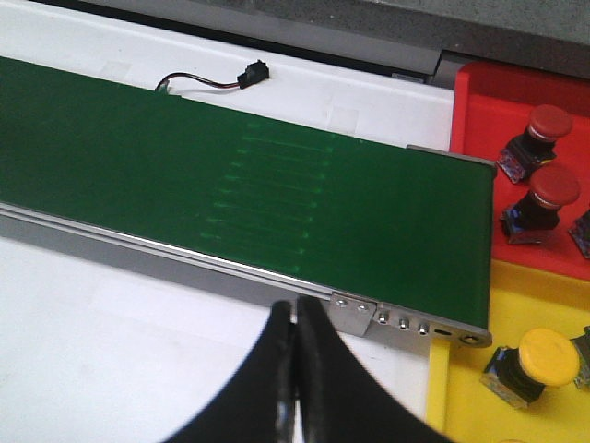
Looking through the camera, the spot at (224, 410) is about 0.069 metres away.
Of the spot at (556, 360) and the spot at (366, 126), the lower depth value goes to the spot at (556, 360).
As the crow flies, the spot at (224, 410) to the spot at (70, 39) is 0.626 metres.
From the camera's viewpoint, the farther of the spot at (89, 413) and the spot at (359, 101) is the spot at (359, 101).
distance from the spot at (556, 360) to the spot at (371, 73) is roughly 0.381 metres
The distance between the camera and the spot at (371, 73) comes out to 0.559 metres.
